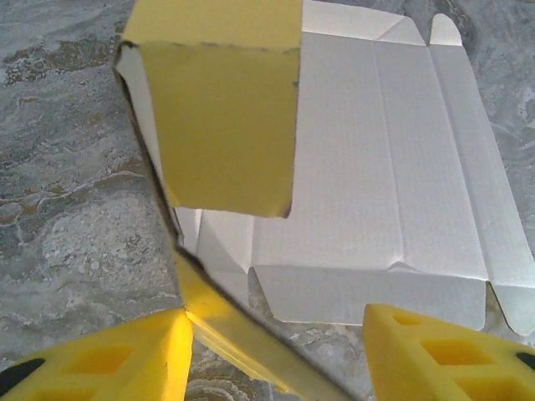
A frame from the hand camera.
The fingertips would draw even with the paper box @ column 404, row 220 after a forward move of 11 cm.
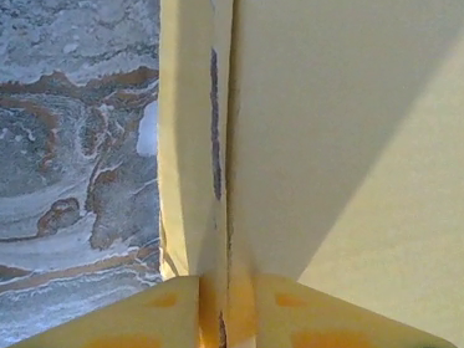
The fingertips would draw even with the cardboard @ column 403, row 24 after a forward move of 5 cm.
